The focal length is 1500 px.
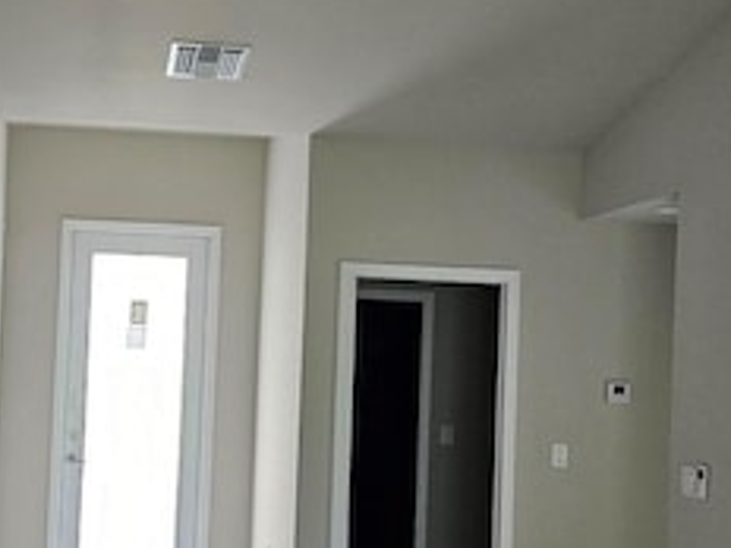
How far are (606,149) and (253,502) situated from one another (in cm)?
290

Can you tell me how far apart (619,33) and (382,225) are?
5.37 ft

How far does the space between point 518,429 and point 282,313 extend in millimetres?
1341

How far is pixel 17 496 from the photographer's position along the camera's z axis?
320 inches

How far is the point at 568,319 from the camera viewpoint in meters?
6.90

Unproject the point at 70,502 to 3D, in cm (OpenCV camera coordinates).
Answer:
(-163, 127, 822)

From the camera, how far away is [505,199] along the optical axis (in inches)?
273

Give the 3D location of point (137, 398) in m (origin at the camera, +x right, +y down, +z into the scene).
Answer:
(-1.27, 0.69, 8.30)

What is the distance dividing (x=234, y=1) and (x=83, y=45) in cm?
80

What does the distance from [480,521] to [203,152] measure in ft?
8.37

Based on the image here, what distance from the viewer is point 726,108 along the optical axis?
5478 millimetres

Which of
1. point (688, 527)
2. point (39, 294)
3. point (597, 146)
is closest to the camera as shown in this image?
point (688, 527)

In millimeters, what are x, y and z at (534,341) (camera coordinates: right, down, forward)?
(753, 306, 6855)

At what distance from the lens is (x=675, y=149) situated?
19.4ft

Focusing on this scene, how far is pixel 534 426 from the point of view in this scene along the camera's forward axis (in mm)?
6846

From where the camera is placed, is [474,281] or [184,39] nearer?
[184,39]

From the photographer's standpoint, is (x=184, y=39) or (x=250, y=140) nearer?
(x=184, y=39)

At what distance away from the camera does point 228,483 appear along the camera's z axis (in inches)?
326

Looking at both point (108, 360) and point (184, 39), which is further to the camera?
point (108, 360)

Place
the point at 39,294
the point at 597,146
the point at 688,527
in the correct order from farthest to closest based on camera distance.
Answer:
the point at 39,294, the point at 597,146, the point at 688,527

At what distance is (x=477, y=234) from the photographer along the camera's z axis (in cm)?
690

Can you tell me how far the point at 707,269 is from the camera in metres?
5.56

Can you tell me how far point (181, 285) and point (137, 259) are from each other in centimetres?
28
